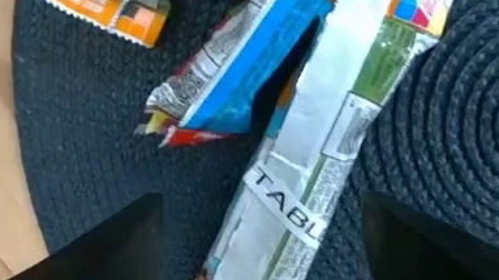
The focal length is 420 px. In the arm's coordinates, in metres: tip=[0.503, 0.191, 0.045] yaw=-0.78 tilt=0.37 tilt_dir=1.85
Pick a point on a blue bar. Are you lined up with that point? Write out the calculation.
Blue bar: pixel (289, 10)
Spot straight below the gripper: (281, 183)
Error right in the picture ≈ 0.002 m
Error up in the picture ≈ 0.051 m
Picture right, in the arm's axes = (cos(yaw), sin(yaw)) = (cos(-0.78), sin(-0.78)) = (0.711, -0.703)
Picture up, in the arm's axes = (-sin(yaw), cos(yaw)) = (0.703, 0.711)
Move = error right × picture right + error up × picture up = 0.002 × (0.711, -0.703) + 0.051 × (0.703, 0.711) = (0.037, 0.035) m
Target = tip + move = (0.503, 0.191) + (0.037, 0.035) = (0.540, 0.226) m
Distance to move = √(0.037² + 0.035²) = 0.051 m
Lined up (within 0.02 m)? 0.051 ≥ 0.02, so no
